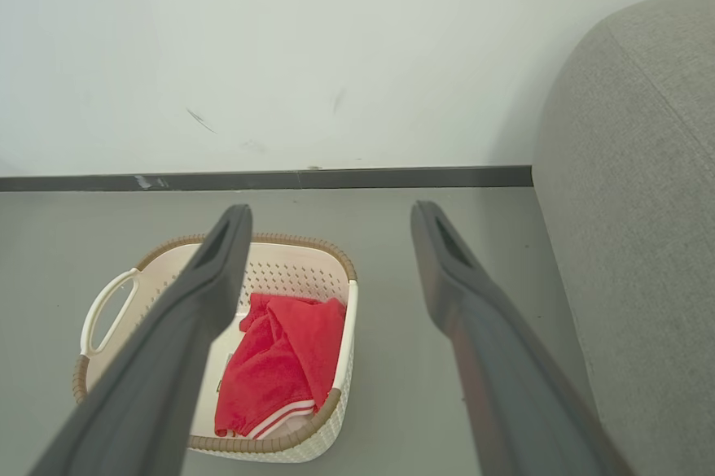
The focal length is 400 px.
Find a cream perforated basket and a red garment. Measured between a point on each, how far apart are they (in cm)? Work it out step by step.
Cream perforated basket: pixel (300, 266), depth ≈ 51.0 cm
Red garment: pixel (278, 376), depth ≈ 43.6 cm
Offset in the image plane ≈ 11.0 cm
Depth offset = 51.0 − 43.6 = 7.4 cm
Total distance = √(offset in the image plane² + depth offset²) = √(11.0² + 7.4²) = 13.3 cm
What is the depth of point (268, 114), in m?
0.671
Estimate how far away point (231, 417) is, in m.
0.420
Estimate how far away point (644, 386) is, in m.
0.255
